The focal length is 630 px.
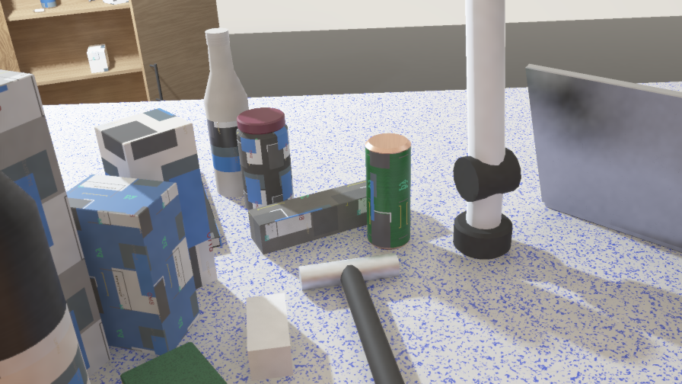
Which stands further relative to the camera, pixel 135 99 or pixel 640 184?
pixel 135 99

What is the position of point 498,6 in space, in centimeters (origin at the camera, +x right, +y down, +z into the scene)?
(15.9, -18.7, 64.1)

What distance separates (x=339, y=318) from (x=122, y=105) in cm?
82.7

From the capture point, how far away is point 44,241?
1.340ft

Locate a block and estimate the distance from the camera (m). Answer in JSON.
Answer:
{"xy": [268, 337], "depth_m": 0.581}

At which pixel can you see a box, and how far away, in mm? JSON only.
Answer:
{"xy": [308, 217], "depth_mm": 777}

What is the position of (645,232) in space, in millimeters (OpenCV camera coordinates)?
(363, 48, 754)

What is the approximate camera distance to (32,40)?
244.9 centimetres

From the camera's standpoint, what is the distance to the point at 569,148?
74.2 centimetres

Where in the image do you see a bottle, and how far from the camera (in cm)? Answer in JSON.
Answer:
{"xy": [224, 113], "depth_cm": 84.9}

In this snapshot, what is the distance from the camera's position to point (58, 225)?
53.2 cm

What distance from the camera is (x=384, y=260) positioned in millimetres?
704

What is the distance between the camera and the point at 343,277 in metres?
0.686

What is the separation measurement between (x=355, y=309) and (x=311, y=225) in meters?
0.174

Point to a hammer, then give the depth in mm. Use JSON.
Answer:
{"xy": [361, 305], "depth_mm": 635}

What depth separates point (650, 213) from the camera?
2.387ft

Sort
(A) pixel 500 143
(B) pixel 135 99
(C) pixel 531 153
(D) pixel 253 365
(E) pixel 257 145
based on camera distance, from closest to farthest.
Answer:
1. (D) pixel 253 365
2. (A) pixel 500 143
3. (E) pixel 257 145
4. (C) pixel 531 153
5. (B) pixel 135 99

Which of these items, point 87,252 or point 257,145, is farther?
point 257,145

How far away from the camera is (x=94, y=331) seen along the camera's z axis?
59.0cm

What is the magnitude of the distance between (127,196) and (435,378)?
0.325 metres

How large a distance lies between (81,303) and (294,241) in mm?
278
